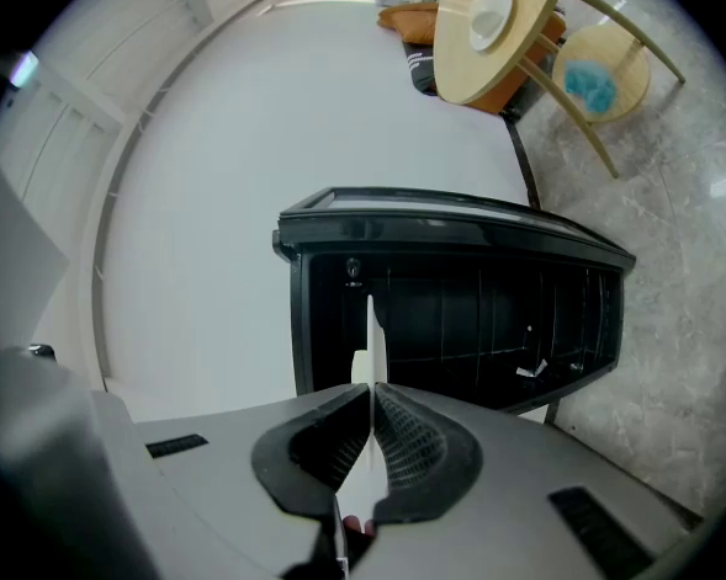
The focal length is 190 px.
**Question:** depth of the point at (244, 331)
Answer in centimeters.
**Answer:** 67.4 centimeters

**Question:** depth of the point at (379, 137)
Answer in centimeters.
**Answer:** 70.6 centimeters

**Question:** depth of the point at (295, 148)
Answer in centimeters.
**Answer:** 70.1 centimeters

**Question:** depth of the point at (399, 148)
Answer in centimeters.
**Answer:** 70.3 centimeters

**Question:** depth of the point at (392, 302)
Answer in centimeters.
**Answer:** 62.5 centimeters

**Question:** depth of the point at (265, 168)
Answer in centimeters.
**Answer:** 69.6 centimeters

